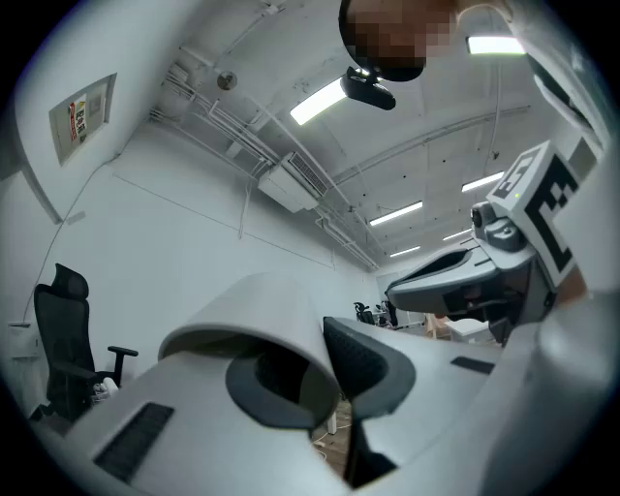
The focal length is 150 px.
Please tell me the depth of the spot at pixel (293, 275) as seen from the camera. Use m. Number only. 2.4
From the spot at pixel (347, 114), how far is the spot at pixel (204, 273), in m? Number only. 2.7
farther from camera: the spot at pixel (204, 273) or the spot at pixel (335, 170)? spot at pixel (335, 170)
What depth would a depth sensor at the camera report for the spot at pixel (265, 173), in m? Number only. 2.0
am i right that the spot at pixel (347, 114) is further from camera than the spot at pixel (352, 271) No.
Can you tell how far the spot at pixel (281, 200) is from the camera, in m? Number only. 2.3
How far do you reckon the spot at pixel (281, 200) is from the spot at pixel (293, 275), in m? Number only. 1.3
